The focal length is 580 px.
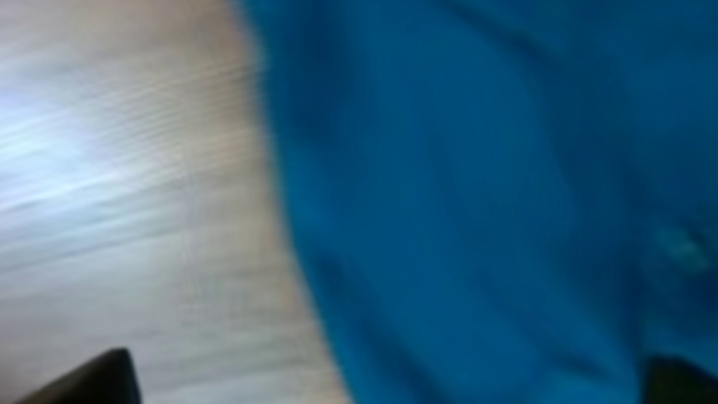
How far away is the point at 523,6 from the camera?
19.5 centimetres

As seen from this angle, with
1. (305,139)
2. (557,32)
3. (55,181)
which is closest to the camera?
(557,32)

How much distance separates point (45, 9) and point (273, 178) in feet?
0.364

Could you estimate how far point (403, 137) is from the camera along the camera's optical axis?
207mm

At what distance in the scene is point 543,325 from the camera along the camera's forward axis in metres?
0.208

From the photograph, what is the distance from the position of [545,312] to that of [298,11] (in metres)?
0.142

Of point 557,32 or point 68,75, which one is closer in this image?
point 557,32

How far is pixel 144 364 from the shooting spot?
0.247 meters

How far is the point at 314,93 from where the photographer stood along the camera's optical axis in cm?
21.2

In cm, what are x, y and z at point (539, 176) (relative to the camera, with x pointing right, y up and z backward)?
(6.5, 0.9, -20.1)

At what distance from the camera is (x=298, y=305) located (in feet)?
0.765

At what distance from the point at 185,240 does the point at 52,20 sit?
100mm

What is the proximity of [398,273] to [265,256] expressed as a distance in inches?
2.14

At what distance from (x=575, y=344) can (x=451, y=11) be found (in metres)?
0.128

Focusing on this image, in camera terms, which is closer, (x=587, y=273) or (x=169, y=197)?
(x=587, y=273)

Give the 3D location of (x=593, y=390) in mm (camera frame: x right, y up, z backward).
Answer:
(86, -69, -208)

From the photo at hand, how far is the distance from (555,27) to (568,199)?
0.200 feet

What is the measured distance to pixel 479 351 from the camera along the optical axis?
214 mm

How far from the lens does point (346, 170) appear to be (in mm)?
213

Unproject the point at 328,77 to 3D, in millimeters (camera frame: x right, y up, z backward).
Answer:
(-11, 46, -210)

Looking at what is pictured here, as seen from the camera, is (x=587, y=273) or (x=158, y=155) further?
(x=158, y=155)

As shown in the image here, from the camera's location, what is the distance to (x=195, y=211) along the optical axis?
23.3 cm

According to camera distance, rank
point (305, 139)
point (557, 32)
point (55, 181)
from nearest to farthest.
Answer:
point (557, 32) < point (305, 139) < point (55, 181)
